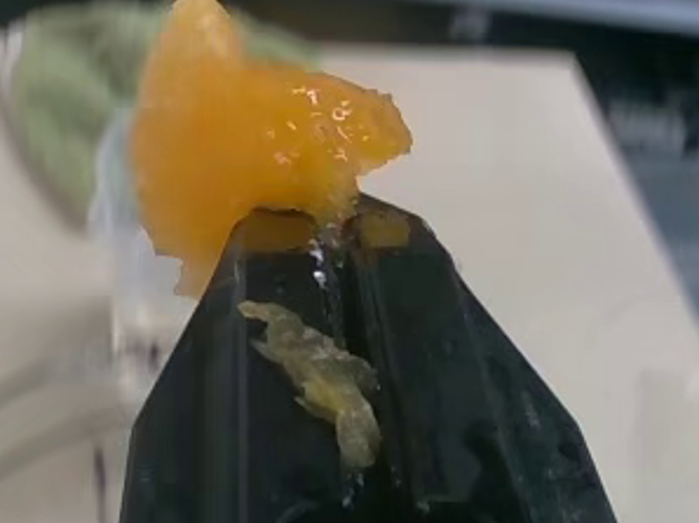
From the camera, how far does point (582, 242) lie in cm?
47.1

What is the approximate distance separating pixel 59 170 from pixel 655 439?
285 mm

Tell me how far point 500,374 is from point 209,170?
3.6 centimetres

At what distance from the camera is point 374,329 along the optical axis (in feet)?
0.237

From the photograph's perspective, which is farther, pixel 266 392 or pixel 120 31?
pixel 120 31

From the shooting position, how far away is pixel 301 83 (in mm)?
89

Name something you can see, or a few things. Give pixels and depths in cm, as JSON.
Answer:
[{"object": "orange segment", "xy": [254, 146], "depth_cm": 8.7}]

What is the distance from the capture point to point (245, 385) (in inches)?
2.60

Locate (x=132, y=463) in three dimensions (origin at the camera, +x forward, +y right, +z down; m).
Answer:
(0.066, -0.015, 0.014)

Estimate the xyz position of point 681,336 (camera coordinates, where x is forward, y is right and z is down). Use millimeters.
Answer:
(438, 145, 32)

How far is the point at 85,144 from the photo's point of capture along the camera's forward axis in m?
0.439

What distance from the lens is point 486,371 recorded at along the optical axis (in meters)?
0.070

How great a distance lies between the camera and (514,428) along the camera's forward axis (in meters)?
0.067

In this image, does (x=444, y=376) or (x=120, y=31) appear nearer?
(x=444, y=376)

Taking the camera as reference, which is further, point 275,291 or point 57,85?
point 57,85

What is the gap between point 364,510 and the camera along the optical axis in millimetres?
63
